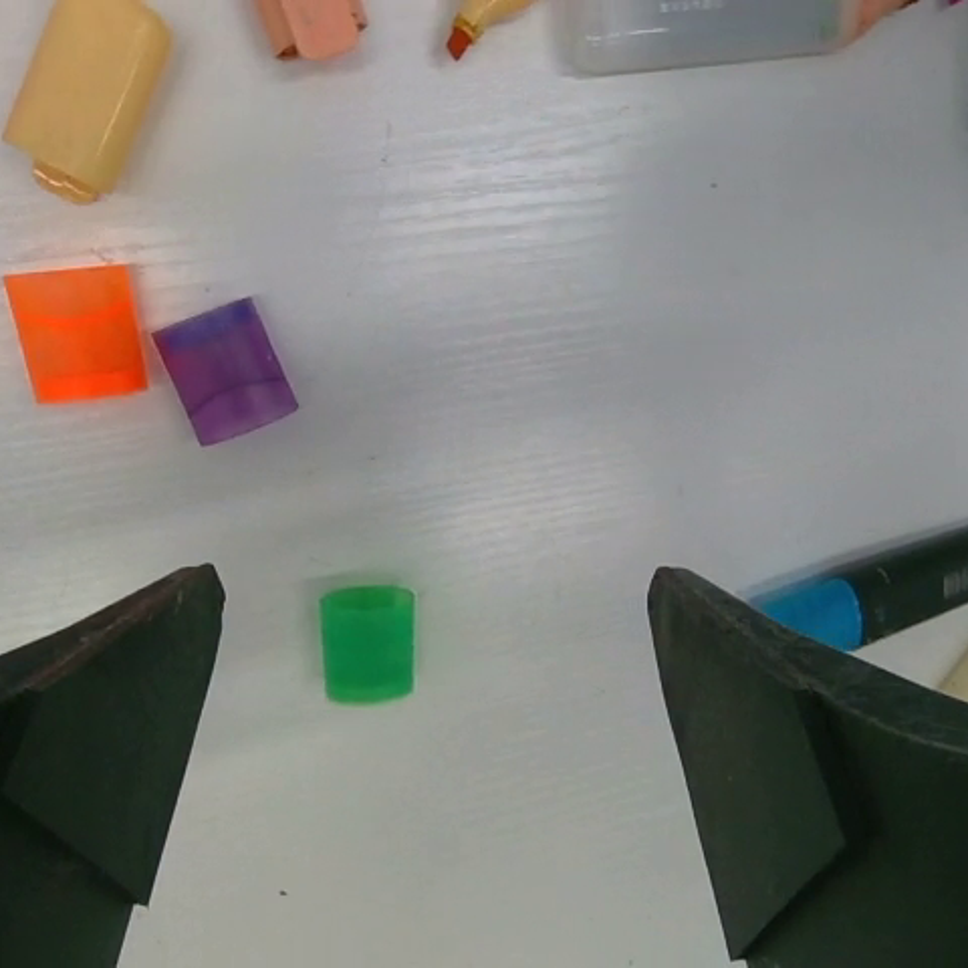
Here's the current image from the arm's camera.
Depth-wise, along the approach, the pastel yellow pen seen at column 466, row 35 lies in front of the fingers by 12.4 cm.
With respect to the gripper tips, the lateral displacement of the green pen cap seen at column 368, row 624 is 2.1 cm to the left.
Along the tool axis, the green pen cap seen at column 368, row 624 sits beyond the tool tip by 2.9 cm.
